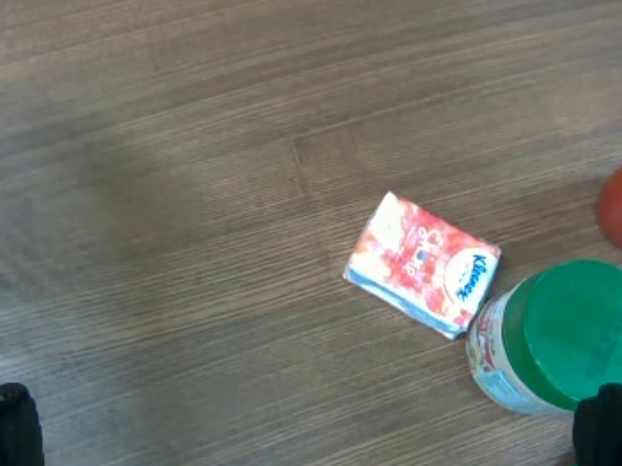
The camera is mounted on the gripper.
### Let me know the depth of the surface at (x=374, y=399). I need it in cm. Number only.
31.7

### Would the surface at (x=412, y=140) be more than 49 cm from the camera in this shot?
No.

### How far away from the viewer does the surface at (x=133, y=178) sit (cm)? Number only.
35.1

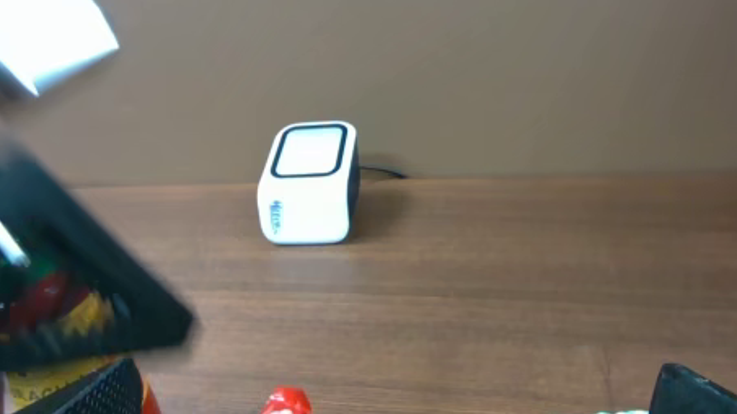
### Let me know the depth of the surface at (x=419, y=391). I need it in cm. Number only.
34.2

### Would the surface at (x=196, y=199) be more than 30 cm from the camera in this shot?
Yes.

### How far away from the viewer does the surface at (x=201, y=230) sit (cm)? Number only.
58.1

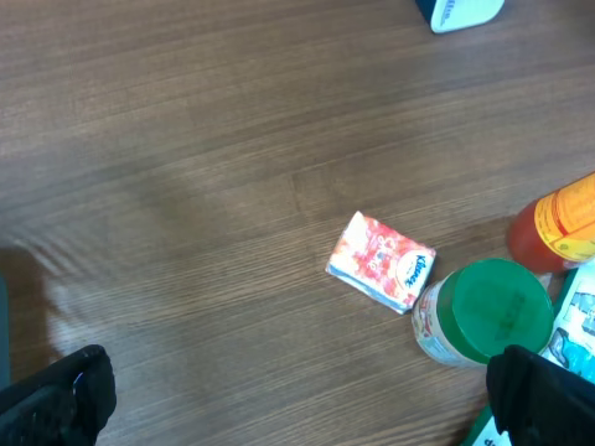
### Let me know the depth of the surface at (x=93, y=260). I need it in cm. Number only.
33.3

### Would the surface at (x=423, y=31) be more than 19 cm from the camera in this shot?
Yes.

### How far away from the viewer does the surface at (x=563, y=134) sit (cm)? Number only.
39.7

